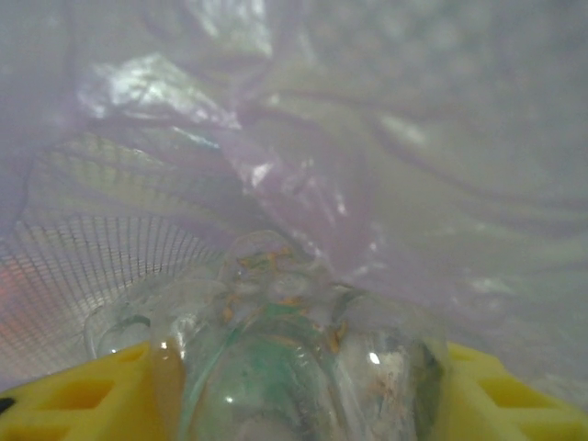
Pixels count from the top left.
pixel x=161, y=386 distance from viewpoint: 77 millimetres
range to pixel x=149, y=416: 73 millimetres
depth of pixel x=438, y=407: 75 millimetres
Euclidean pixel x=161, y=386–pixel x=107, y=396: 14 millimetres
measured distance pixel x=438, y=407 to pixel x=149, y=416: 60 millimetres
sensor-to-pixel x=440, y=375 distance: 74 millimetres
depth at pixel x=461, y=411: 65 millimetres
